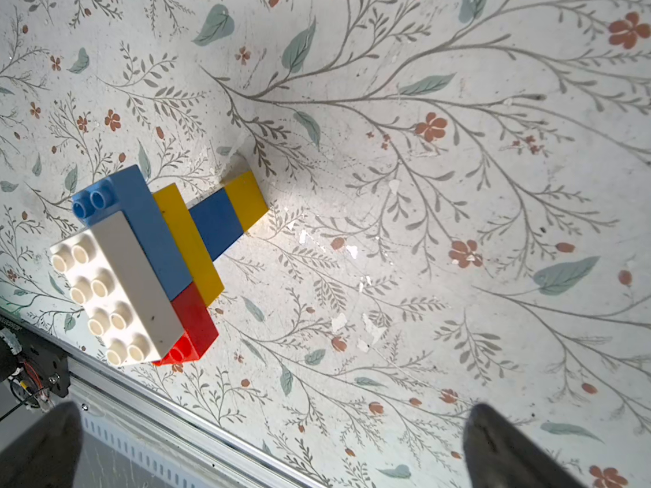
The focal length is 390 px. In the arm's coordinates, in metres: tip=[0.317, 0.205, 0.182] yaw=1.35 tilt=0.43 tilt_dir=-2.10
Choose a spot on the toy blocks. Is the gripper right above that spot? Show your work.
Toy blocks: pixel (152, 260)
Going straight down, the gripper lands at: (390, 200)
Gap right in the image ≈ -0.093 m
Gap up in the image ≈ -0.006 m
Image right, in the arm's axes = (cos(yaw), sin(yaw)) = (cos(1.35), sin(1.35)) = (0.219, 0.976)
Image up, in the arm's axes = (-sin(yaw), cos(yaw)) = (-0.976, 0.219)
Move = gap right × image right + gap up × image up = -0.093 × (0.219, 0.976) + (-0.006) × (-0.976, 0.219) = (-0.015, -0.092) m
Target = tip + move = (0.317, 0.205) + (-0.015, -0.092) = (0.302, 0.113) m
Length of the move = √((-0.015)² + (-0.092)²) = 0.093 m
Lined up (within 0.02 m)? 0.093 ≥ 0.02, so no
